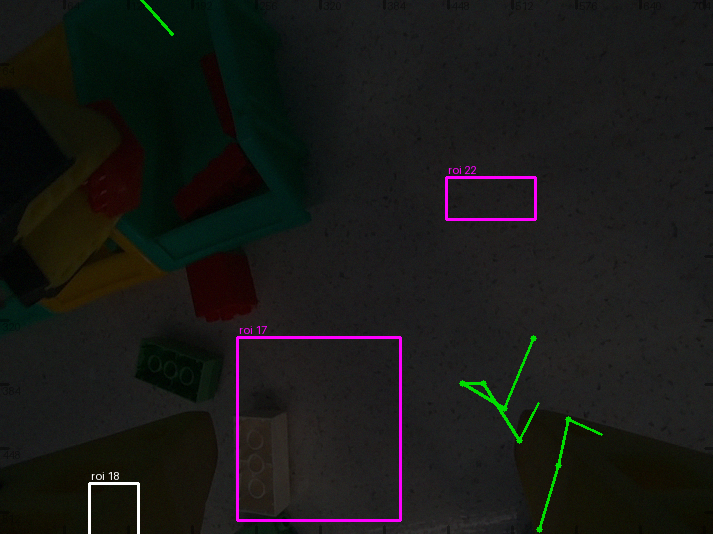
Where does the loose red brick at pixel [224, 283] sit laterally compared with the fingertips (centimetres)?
left 9.3
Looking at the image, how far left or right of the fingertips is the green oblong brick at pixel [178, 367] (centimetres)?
left 13.4
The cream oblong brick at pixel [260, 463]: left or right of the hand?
left
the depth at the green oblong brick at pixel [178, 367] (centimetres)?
31.9
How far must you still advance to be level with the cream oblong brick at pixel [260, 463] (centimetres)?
13.5
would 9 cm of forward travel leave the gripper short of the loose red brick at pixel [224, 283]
Yep
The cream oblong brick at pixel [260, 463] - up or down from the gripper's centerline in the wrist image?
down
